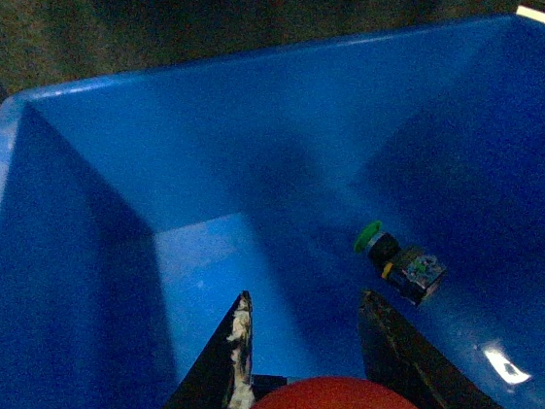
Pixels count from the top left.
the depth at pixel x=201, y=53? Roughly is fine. about 0.32 m
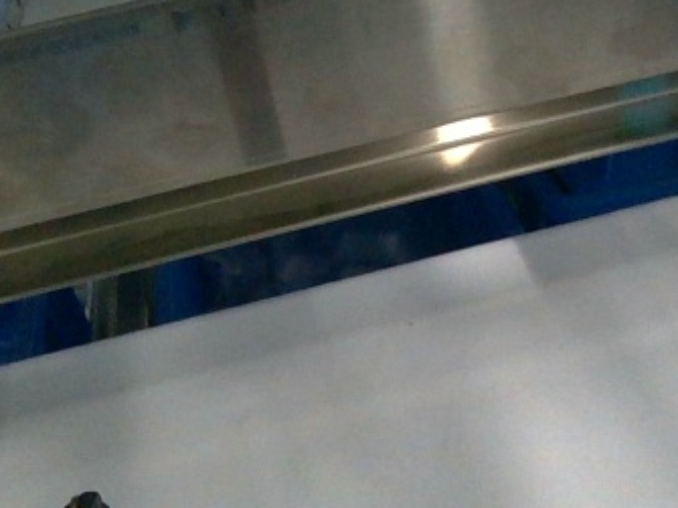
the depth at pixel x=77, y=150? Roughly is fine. about 0.28 m
